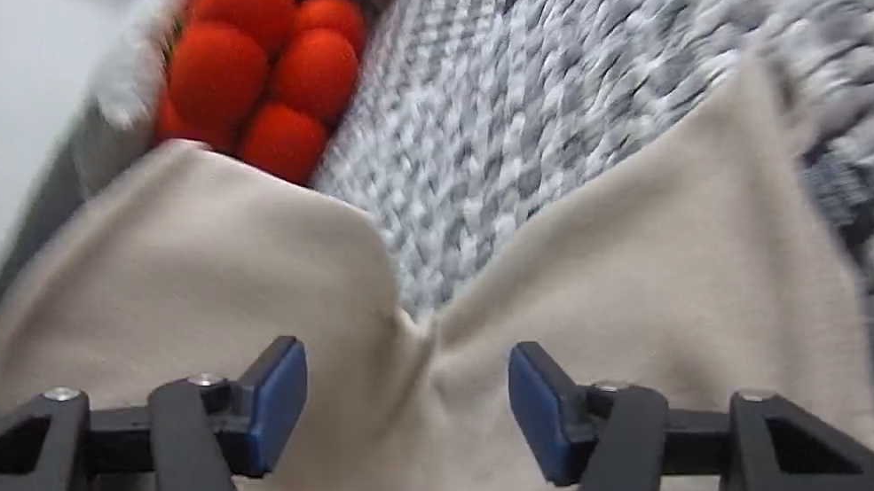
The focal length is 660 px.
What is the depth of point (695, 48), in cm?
24.0
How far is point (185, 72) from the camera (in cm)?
78.3
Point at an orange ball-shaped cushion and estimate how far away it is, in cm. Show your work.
Position in the image: (220, 67)
Endpoints: (203, 129), (229, 26)
Span in pixels = √((229 − 203)² + (129 − 26)²) = 106 px
Actual span ≈ 13.2 cm
Depth = focal length × actual span / span in pixels = 660 × 13.2 / 106 = 82.2 cm
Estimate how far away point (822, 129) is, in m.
0.166
